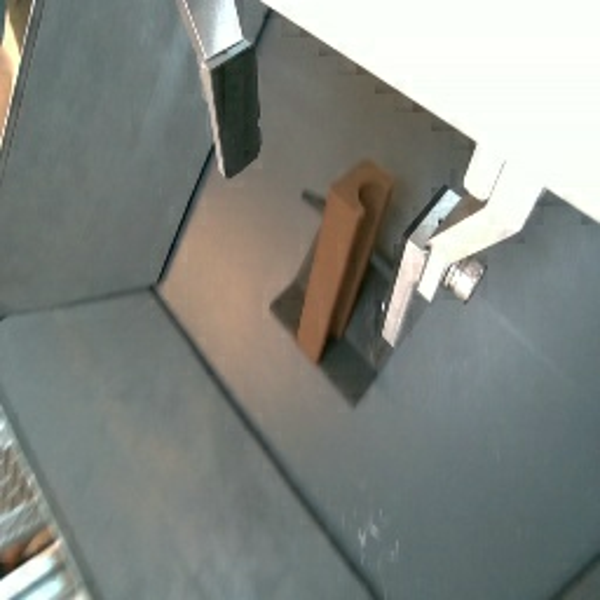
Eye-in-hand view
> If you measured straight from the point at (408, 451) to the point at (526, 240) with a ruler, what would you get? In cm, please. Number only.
18.4
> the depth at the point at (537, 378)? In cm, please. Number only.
31.5
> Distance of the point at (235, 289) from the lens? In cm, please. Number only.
45.8
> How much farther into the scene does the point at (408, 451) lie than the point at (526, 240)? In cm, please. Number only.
5.3
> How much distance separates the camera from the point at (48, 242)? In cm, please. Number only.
47.0
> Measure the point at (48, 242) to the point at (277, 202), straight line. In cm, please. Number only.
30.5
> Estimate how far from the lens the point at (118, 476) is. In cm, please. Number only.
41.9
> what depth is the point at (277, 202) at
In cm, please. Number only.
42.6
